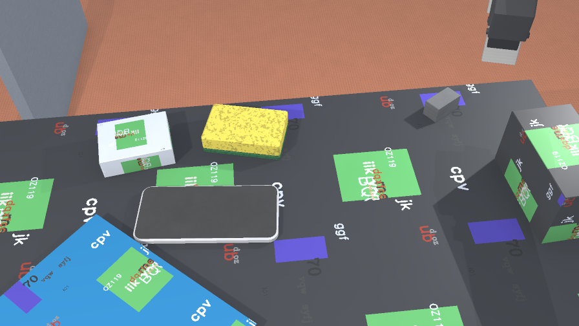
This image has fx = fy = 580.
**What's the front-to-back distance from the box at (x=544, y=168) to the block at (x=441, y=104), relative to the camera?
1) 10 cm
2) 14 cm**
2) 14 cm

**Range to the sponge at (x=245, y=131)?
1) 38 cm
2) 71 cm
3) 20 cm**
2) 71 cm

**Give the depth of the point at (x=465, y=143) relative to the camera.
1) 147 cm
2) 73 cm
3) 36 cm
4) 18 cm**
2) 73 cm

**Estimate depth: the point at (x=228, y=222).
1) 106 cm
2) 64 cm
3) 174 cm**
2) 64 cm

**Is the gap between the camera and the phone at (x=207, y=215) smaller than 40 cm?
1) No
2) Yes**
1) No

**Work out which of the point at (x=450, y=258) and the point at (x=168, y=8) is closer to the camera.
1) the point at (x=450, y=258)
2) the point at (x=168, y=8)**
1) the point at (x=450, y=258)

